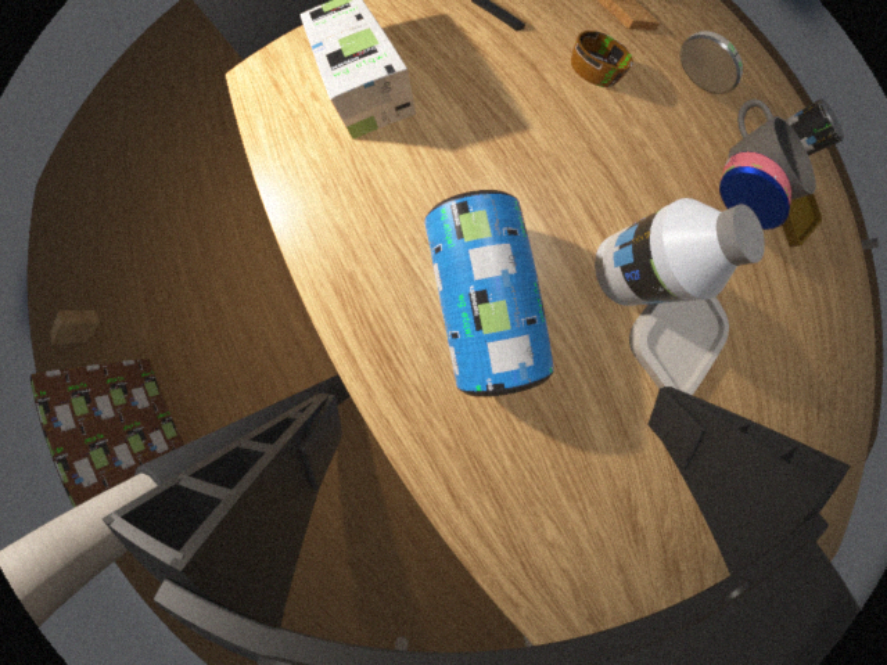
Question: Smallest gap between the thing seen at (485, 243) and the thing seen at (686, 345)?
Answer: Roughly 8.6 cm

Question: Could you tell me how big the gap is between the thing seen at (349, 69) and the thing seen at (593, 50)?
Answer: Roughly 17.6 cm

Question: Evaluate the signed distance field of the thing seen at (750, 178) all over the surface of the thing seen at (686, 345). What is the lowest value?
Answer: Roughly 10.9 cm

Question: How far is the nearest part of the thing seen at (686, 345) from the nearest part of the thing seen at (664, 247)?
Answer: Roughly 0.6 cm

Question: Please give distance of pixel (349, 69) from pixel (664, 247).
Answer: Roughly 24.8 cm

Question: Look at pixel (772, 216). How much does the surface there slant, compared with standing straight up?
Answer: Roughly 0°

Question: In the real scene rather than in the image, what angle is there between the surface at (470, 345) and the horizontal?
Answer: Roughly 39°

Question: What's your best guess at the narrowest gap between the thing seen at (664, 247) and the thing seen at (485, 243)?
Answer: Roughly 6.3 cm

